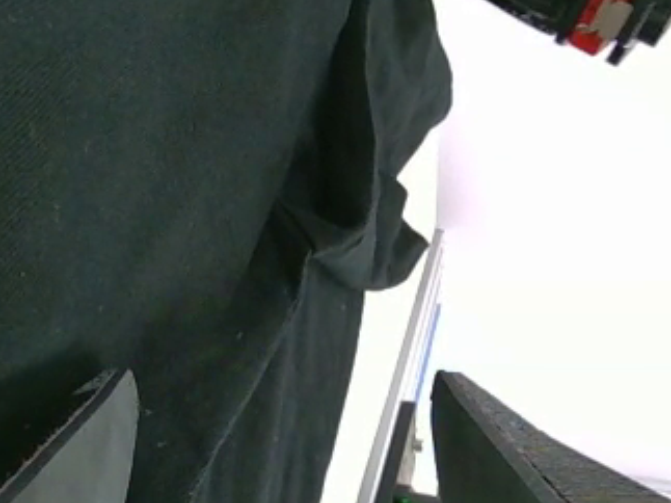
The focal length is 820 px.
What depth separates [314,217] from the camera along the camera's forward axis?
244 mm

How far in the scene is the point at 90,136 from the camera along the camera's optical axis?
126 mm

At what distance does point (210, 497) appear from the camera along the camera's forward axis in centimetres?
19.8

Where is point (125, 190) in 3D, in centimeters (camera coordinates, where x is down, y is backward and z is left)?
(-1.1, -14.0, 3.6)

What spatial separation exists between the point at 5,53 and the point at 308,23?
118mm

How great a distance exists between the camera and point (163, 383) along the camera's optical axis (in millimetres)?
168

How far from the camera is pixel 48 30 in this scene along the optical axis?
112mm

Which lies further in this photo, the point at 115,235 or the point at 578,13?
the point at 578,13

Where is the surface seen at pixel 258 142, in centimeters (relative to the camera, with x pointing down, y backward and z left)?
(-2.6, -19.8, 1.9)

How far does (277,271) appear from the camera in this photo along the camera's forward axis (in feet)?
0.741

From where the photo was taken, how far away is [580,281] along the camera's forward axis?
2.493 feet

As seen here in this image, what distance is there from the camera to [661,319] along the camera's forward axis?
761mm

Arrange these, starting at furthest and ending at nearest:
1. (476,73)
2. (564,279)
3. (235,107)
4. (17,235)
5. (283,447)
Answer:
(564,279) → (476,73) → (283,447) → (235,107) → (17,235)

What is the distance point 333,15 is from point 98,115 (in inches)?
4.60

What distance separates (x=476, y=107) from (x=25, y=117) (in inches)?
23.73

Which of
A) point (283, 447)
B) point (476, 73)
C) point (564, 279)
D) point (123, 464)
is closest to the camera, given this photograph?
point (123, 464)

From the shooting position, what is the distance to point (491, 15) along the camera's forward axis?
63.9 cm

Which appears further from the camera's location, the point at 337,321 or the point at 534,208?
the point at 534,208

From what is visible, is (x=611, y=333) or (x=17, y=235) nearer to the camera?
(x=17, y=235)

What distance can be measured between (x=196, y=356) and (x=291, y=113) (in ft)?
0.235

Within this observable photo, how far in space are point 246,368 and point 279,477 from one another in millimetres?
72

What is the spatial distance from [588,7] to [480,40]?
46.8 cm

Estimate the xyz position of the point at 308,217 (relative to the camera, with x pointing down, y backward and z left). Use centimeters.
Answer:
(-1.0, -23.9, 0.8)
